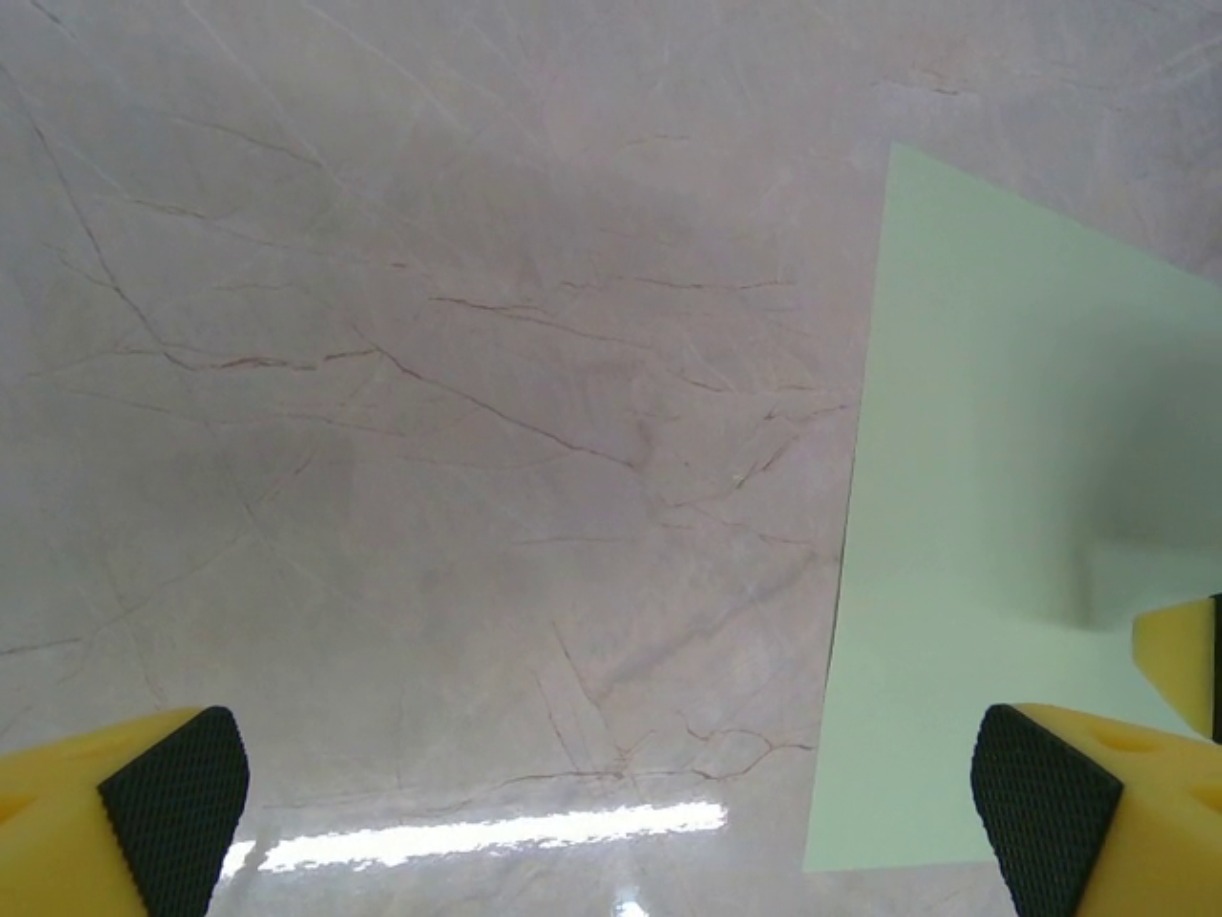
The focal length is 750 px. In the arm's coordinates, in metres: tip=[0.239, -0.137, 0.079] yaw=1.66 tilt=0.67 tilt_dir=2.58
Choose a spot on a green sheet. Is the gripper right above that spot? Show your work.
Green sheet: pixel (1037, 501)
Going straight down, the gripper lands at: (467, 654)
Offset right in the image: about 0.168 m
Offset up in the image: about 0.030 m
Image right, in the arm's axes = (cos(yaw), sin(yaw)) = (cos(1.66), sin(1.66)) = (-0.089, 0.996)
Image up, in the arm's axes = (-sin(yaw), cos(yaw)) = (-0.996, -0.089)
Move = offset right * image right + offset up * image up = 0.168 * (-0.089, 0.996) + 0.030 * (-0.996, -0.089) = (-0.045, 0.165) m
Target = tip + move = (0.239, -0.137) + (-0.045, 0.165) = (0.194, 0.028) m
Length of the move = sqrt((-0.045)^2 + 0.165^2) = 0.171 m
Lined up (within 0.02 m)? 0.171 >= 0.02, so no
